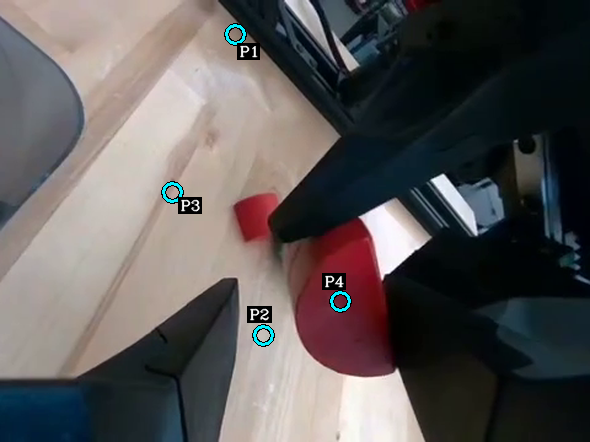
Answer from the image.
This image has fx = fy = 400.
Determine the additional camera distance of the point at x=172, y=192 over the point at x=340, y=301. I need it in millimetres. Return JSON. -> {"result_mm": 152}
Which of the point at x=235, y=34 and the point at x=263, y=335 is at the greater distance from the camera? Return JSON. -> {"result": "point at x=235, y=34"}
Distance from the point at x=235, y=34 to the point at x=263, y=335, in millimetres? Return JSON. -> {"result_mm": 276}
